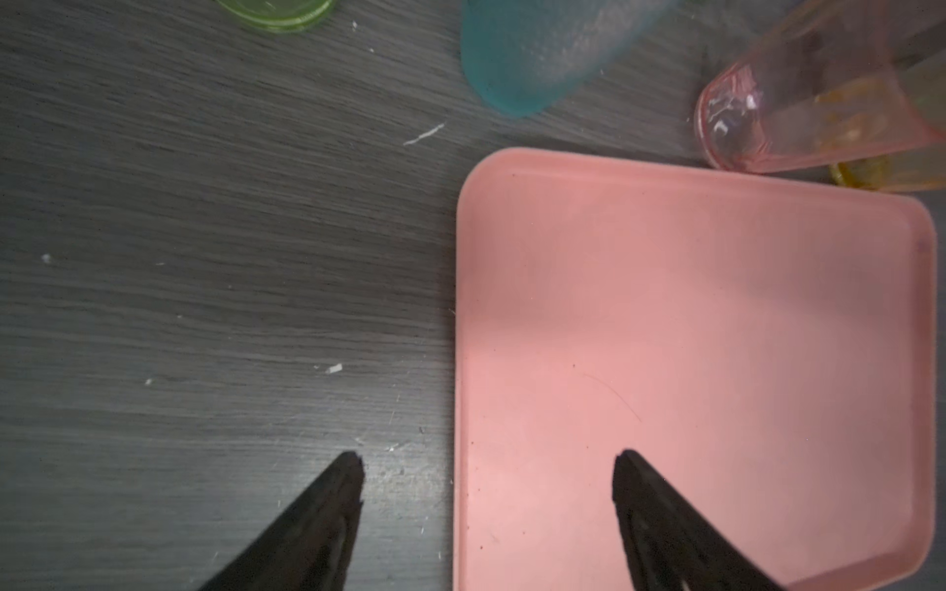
Operator: Does the part of the salmon-pink tray seen at (694, 316) fall inside the left half of the frame?
Robot: no
Operator: Is it true that the part of the salmon-pink tray seen at (694, 316) is anywhere but the left half of the image?
Robot: yes
